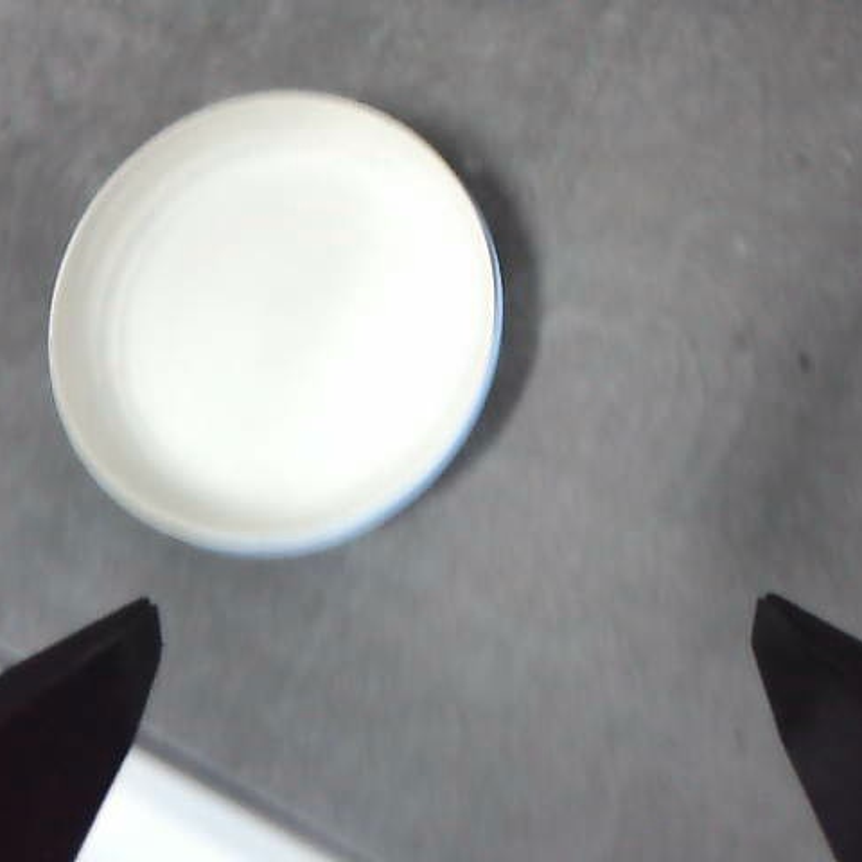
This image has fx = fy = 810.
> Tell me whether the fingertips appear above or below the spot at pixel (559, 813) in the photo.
Above
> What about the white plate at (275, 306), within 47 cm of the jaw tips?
Yes
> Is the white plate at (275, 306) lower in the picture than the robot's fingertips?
No
